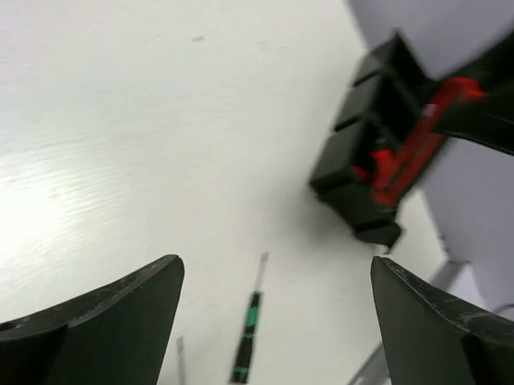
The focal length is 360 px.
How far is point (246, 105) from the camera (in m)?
0.459
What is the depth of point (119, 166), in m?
0.338
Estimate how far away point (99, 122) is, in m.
0.333
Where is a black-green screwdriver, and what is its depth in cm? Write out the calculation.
Location: (241, 370)
Edge pixels: (238, 383), (262, 254)
Apparent size = sqrt((262 - 238)^2 + (383 - 254)^2) = 131 px
Physical size: about 14.3 cm
Depth = focal length * physical size / apparent size = 360 * 14.3 / 131 = 39.3 cm
